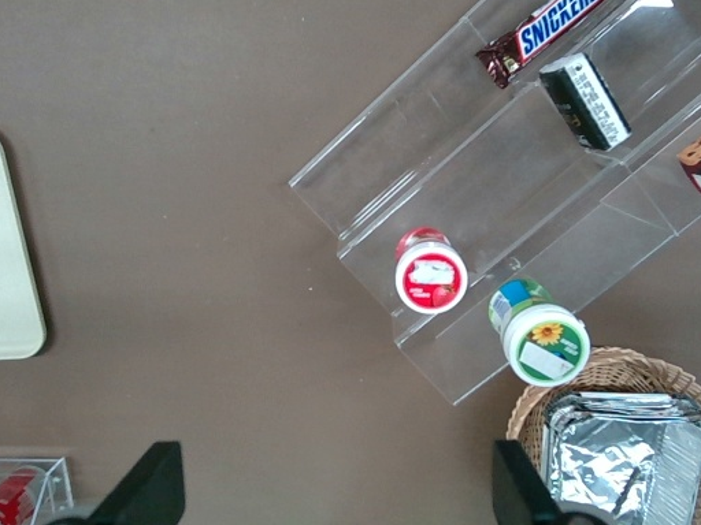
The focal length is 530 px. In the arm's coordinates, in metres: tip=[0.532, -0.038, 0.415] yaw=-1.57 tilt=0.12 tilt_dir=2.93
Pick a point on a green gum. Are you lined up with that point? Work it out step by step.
Green gum: pixel (540, 337)
Going straight down, the gripper lands at: (372, 232)
Offset right in the image ≈ 0.114 m
Offset up in the image ≈ -0.045 m
Image right, in the arm's axes = (cos(yaw), sin(yaw)) = (cos(-1.57), sin(-1.57)) = (0.001, -1.000)
Image up, in the arm's axes = (-sin(yaw), cos(yaw)) = (1.000, 0.001)
Move = offset right × image right + offset up × image up = 0.114 × (0.001, -1.000) + (-0.045) × (1.000, 0.001) = (-0.045, -0.114) m
New position = tip + move = (0.532, -0.038) + (-0.045, -0.114) = (0.487, -0.152) m
Distance to move = √((-0.045)² + (-0.114)²) = 0.123 m
Lined up (within 0.02 m)? 0.123 ≥ 0.02, so no
